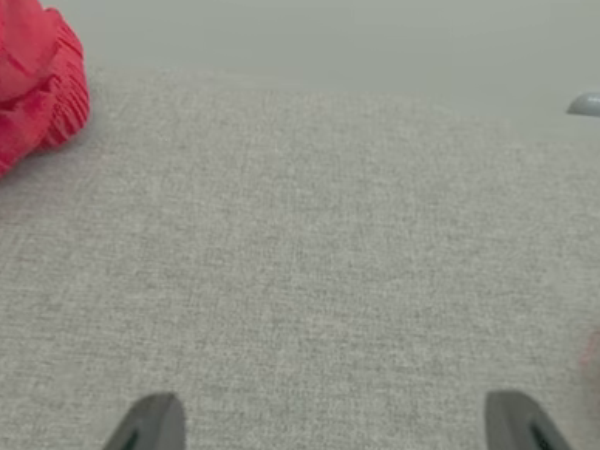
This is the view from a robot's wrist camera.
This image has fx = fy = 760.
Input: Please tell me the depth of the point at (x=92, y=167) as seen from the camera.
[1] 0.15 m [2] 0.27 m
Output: 2
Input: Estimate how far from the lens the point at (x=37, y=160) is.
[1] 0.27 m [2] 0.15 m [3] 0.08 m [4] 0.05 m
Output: 1
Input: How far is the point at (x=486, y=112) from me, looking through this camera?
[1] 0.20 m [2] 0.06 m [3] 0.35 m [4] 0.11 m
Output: 3
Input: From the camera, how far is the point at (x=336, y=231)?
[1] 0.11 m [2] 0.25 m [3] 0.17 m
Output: 2
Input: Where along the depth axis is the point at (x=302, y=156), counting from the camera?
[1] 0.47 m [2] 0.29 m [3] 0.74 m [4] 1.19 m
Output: 2
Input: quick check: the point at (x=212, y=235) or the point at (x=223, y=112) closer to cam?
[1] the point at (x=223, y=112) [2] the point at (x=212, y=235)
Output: 2
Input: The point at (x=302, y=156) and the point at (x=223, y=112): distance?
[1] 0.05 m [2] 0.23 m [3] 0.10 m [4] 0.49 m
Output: 1
